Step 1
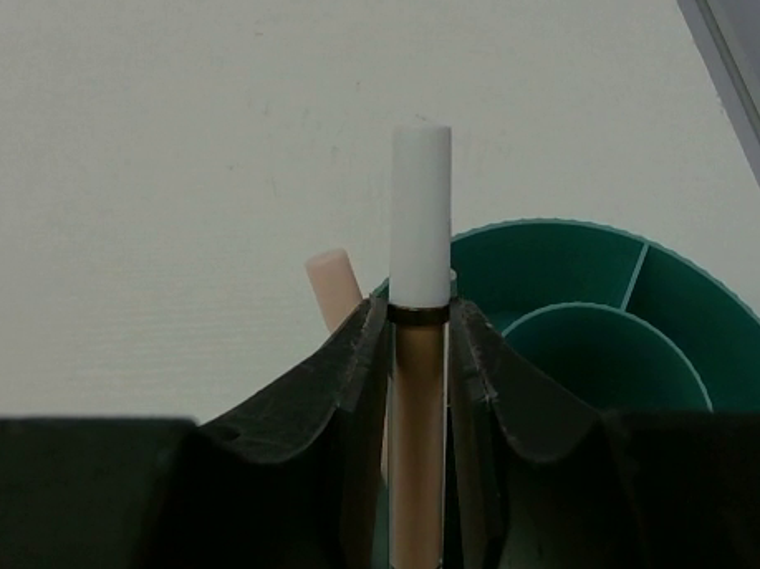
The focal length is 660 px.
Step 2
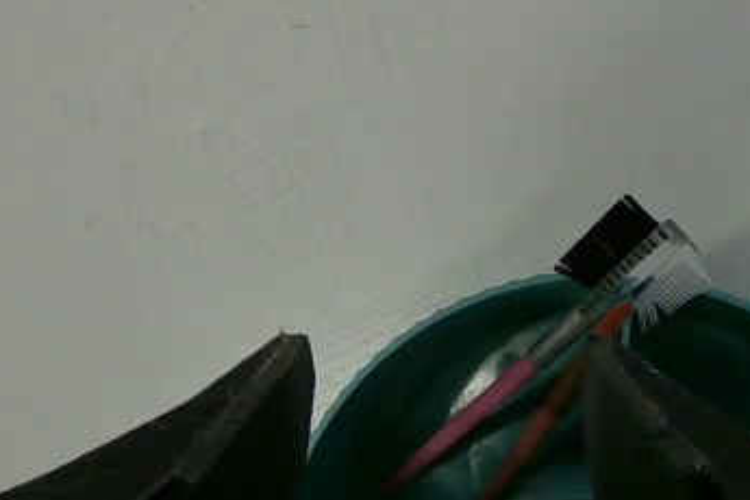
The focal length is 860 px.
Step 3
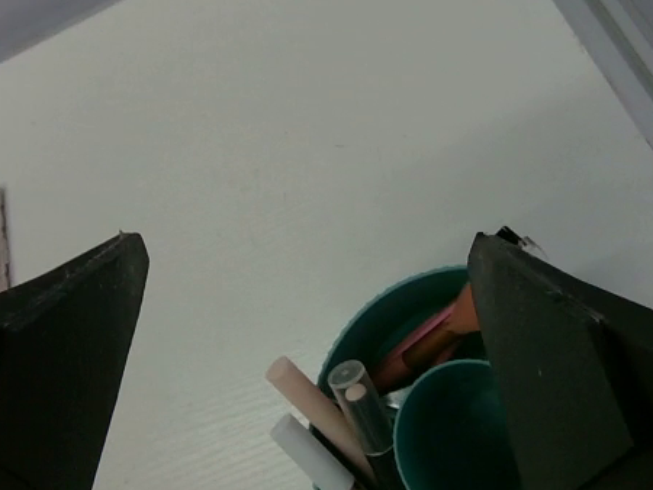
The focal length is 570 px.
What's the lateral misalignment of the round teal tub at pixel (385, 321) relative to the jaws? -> 0.040 metres right
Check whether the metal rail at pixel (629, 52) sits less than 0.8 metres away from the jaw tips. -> yes
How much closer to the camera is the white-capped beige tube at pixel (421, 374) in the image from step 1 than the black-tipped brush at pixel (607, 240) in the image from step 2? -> 0.035 metres
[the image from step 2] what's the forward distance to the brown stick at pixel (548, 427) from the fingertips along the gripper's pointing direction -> 0.010 metres
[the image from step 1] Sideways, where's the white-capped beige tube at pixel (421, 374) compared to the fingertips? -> 0.001 metres right
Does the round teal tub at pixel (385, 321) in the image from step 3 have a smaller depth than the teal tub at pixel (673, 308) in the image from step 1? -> no
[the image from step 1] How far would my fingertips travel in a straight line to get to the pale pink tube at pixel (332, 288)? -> 0.043 metres
